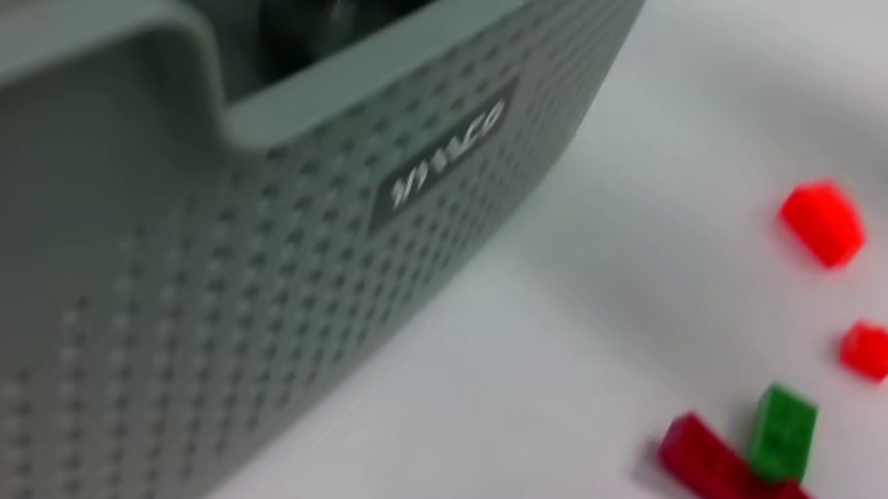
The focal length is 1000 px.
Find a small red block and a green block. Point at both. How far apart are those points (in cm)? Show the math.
Small red block: at (869, 342), depth ≈ 35.3 cm
Green block: at (784, 423), depth ≈ 31.6 cm
Difference across the image ≈ 4.8 cm
Depth difference = 35.3 - 31.6 = 3.7 cm
Straight-line distance = √(difference across the image² + depth difference²) = √(4.8² + 3.7²) = 6.1 cm
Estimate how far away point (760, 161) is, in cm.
44.5
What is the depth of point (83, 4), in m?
0.135
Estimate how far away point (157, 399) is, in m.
0.206
